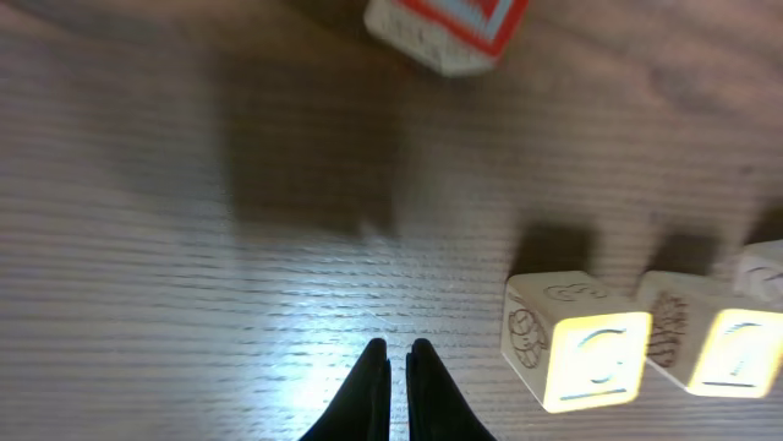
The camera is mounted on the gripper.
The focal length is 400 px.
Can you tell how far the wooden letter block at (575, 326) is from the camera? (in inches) 4.2 inches
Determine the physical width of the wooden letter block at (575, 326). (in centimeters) 4.2 centimeters
